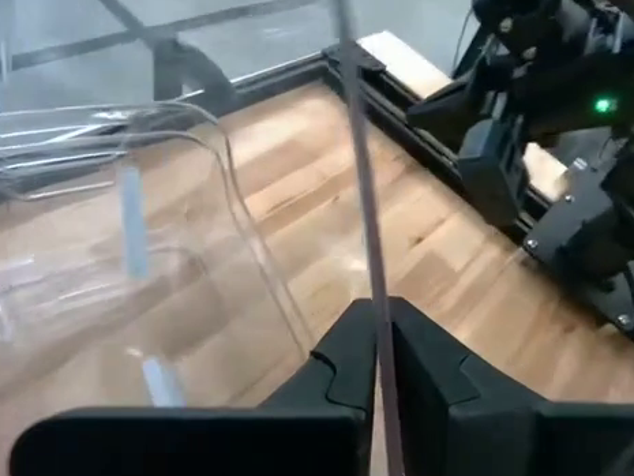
- Let me know whether the point at <233, 277> is farther from the camera than 0.6 m. True or false?
- false
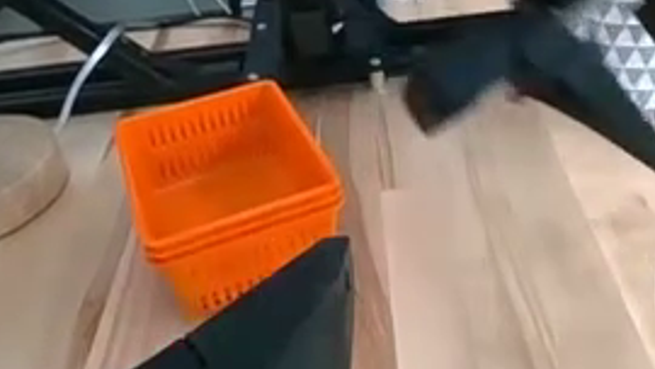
- Let me know whether the point at <173, 362> is farther from the camera than 0.096 m. True or false?
- false
